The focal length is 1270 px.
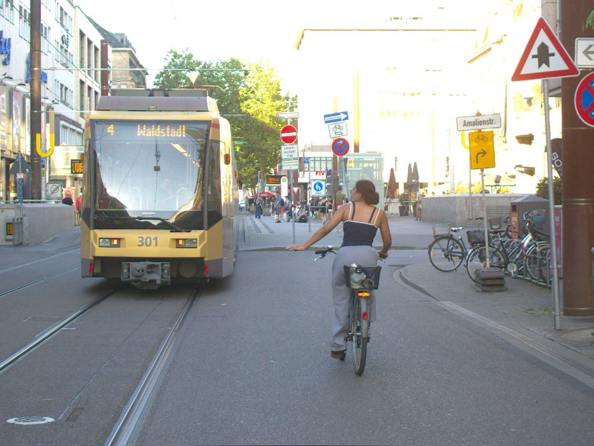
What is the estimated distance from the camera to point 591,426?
893 centimetres

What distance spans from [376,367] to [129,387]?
6.77ft

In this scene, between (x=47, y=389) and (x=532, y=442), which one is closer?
(x=532, y=442)

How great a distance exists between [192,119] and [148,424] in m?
11.8

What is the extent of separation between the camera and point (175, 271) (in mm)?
19239

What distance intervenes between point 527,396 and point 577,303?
6755mm

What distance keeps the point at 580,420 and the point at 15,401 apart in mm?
4287

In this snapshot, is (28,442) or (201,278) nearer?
(28,442)

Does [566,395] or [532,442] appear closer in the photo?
[532,442]

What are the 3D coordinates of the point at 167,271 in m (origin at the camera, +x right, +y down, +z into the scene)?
(-1.96, 0.74, 19.27)

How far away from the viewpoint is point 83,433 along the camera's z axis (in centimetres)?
837

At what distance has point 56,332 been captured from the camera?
15.0 metres

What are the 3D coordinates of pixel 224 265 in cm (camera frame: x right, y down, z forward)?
(-115, 67, 2028)

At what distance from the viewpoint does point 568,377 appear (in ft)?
37.5

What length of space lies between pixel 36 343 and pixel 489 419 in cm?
639

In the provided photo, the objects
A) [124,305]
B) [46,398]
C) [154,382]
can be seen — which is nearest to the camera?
[46,398]

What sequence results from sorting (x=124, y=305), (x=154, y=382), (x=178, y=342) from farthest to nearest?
(x=124, y=305) > (x=178, y=342) > (x=154, y=382)

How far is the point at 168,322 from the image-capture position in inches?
641

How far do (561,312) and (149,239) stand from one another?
6.26 metres

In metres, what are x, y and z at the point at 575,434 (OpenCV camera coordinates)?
(1.87, 1.41, 8.57)

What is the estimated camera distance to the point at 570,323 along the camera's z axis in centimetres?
1583

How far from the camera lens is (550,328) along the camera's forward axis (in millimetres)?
15469

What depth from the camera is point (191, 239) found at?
19.5 meters
